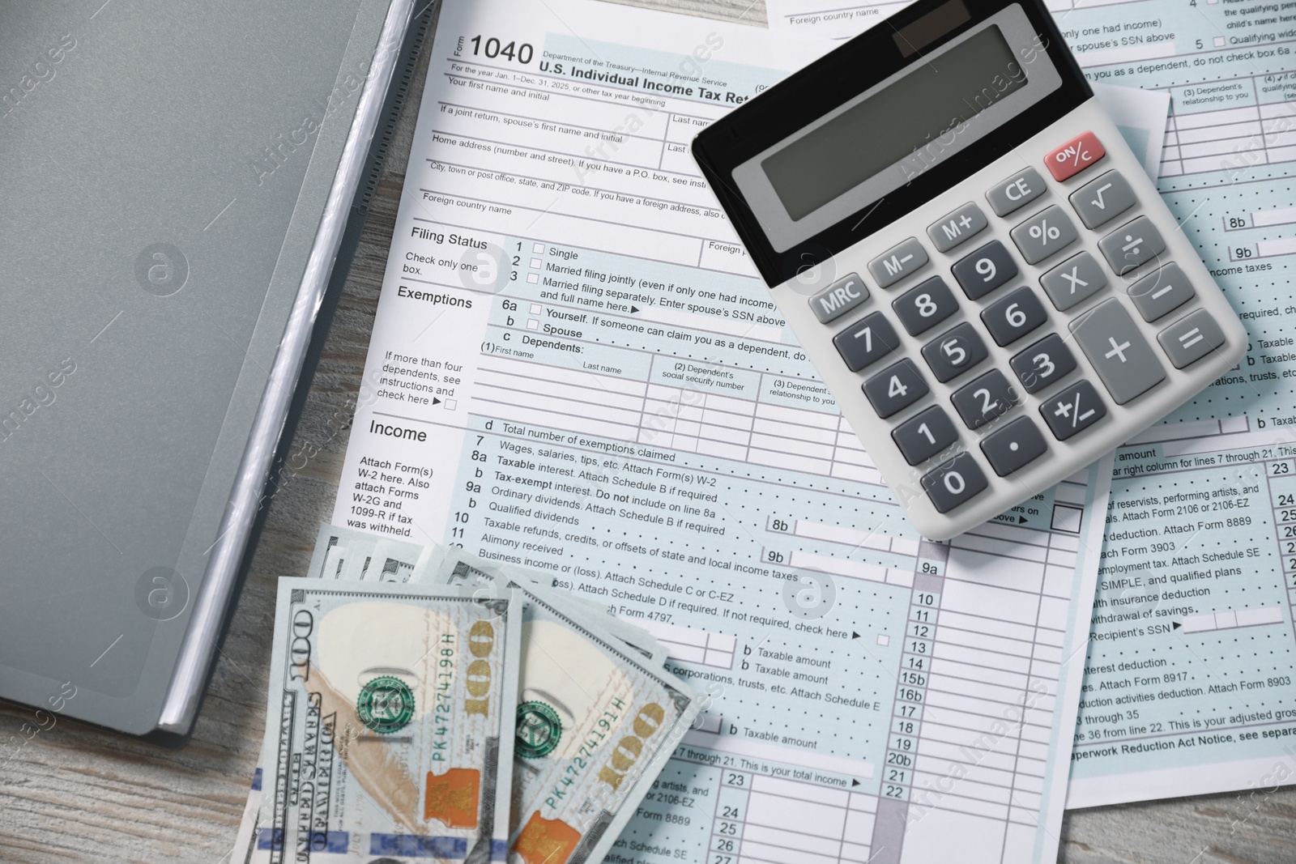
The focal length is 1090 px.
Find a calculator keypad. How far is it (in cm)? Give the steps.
Location: (1015, 324)
Endpoints: (875, 410), (1163, 239)
Span in pixels = √((1163 − 875)² + (410 − 239)²) = 335 px
Actual span ≈ 9.0 cm
Distance = focal length × actual span ÷ span in pixels = 1090 × 9.0 ÷ 335 = 29.3 cm
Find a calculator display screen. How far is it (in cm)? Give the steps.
Location: (896, 122)
Endpoints: (777, 192), (1012, 54)
Span in pixels = √((1012 − 777)² + (192 − 54)²) = 273 px
Actual span ≈ 7.4 cm
Distance = focal length × actual span ÷ span in pixels = 1090 × 7.4 ÷ 273 = 29.5 cm
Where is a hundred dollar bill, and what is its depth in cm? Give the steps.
Location: (360, 556)
Endpoints: (314, 552), (418, 559)
Span in pixels = √((418 − 314)² + (559 − 552)²) = 104 px
Actual span ≈ 3.0 cm
Distance = focal length × actual span ÷ span in pixels = 1090 × 3.0 ÷ 104 = 31.4 cm
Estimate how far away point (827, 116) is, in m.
0.294
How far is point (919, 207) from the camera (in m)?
0.299
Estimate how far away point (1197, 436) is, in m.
0.312
